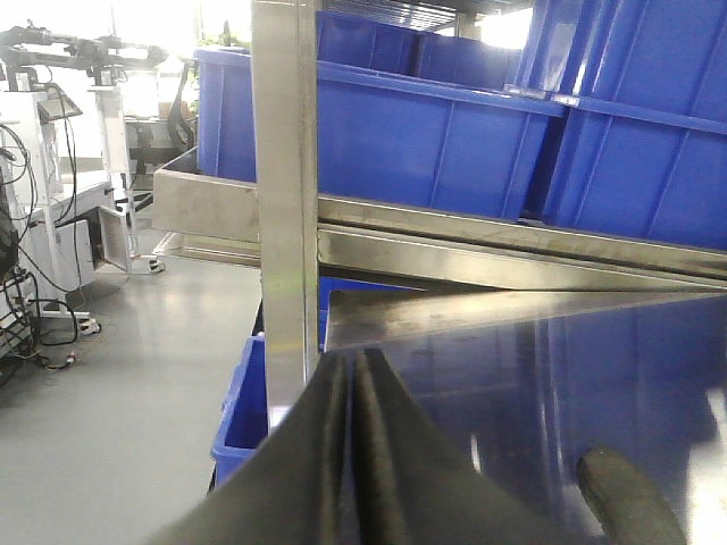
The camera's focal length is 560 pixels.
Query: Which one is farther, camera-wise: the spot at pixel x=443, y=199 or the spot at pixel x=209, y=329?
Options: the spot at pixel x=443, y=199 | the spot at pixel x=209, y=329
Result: the spot at pixel x=209, y=329
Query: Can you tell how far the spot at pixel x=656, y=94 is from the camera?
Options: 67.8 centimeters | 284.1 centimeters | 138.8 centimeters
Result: 67.8 centimeters
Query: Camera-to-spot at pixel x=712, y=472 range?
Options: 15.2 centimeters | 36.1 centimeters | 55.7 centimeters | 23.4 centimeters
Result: 36.1 centimeters
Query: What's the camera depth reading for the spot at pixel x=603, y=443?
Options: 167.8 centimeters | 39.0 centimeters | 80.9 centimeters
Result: 39.0 centimeters
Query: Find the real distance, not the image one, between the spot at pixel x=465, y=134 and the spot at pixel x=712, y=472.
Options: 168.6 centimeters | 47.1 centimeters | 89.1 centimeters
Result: 47.1 centimeters
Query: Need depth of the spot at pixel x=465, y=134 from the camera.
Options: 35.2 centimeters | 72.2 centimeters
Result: 72.2 centimeters
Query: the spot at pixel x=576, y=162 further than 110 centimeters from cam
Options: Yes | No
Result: No
